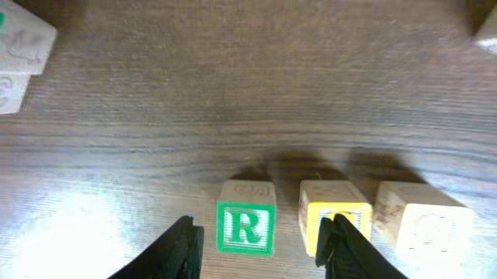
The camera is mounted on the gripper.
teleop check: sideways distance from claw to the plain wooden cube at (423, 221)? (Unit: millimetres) Probably 88 mm right.
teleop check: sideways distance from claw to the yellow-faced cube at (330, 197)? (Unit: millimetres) Probably 43 mm right.
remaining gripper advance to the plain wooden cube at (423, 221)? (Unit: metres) Roughly 0.024 m ahead of the tips.
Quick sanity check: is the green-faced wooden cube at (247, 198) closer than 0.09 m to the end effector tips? yes
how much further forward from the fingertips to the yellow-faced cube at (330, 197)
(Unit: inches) 1.4 in or so.
